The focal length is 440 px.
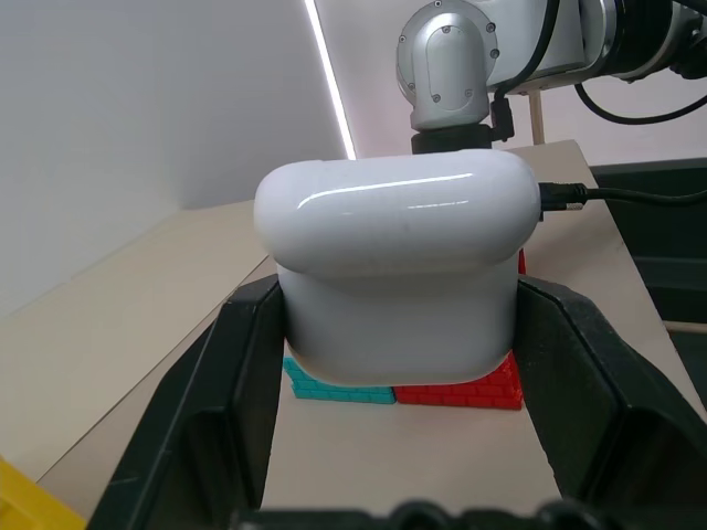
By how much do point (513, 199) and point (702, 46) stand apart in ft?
0.996

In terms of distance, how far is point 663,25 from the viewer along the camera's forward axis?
254mm

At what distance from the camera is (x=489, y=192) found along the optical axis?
0.072m

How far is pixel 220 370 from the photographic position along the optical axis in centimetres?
6.4

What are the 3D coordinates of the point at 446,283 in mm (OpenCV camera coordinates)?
(18, 3, 84)

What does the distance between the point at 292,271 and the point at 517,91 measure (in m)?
0.227

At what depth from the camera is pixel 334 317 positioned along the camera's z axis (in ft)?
0.290

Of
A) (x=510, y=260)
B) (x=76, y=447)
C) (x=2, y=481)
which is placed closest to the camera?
(x=510, y=260)

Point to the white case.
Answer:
(398, 277)

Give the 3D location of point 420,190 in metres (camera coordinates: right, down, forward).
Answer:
(0.011, -0.013, 0.073)

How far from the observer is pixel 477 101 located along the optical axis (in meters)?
0.240

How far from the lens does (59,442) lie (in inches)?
12.34

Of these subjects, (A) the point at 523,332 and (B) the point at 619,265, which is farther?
(B) the point at 619,265

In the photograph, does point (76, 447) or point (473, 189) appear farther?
point (76, 447)

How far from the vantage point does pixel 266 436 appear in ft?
0.246

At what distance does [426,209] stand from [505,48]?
211 millimetres

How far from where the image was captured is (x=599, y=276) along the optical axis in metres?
0.320
